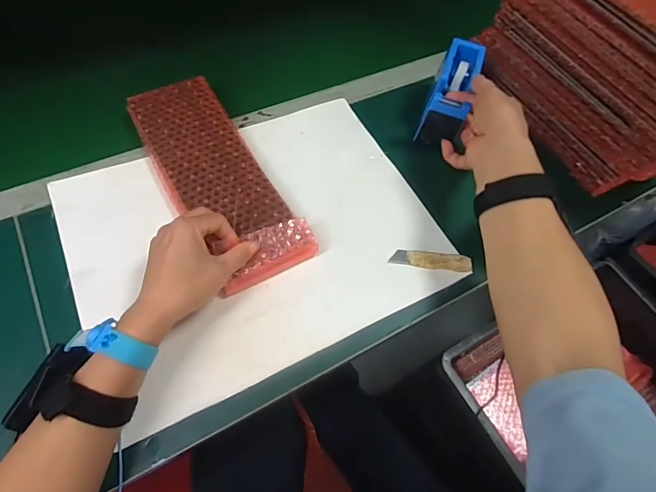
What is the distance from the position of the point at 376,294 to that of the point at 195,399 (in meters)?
0.203

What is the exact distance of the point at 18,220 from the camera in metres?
0.403

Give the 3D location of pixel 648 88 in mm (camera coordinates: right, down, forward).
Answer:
(329, -162, 422)

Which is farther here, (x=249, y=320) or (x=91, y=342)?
(x=249, y=320)

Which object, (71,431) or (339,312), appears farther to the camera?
(339,312)

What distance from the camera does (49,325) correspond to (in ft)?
1.177

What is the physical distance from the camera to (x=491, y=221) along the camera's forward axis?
37.4 centimetres

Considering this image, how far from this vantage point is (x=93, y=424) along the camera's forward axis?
28.0 cm

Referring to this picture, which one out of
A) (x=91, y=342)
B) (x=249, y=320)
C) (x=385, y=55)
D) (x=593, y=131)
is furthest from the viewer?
(x=385, y=55)

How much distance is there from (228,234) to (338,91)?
311mm

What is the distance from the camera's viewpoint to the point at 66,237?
0.401 m

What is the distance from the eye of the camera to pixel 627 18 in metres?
0.433

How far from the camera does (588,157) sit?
1.671 feet

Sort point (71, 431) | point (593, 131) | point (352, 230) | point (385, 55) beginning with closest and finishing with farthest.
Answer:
1. point (71, 431)
2. point (352, 230)
3. point (593, 131)
4. point (385, 55)

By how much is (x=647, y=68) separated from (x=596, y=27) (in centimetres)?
7.6

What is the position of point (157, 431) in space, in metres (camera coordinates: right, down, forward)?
(-0.147, 0.159, 0.328)

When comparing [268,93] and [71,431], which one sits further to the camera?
[268,93]

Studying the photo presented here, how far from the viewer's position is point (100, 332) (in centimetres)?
30.0

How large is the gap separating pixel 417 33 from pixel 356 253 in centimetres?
73.0

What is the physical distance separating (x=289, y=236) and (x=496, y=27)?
0.433m

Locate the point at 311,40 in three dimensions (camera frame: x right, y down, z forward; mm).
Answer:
(-42, -497, 944)

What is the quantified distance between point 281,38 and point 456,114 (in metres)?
0.639

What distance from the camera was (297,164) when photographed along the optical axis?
1.561 feet
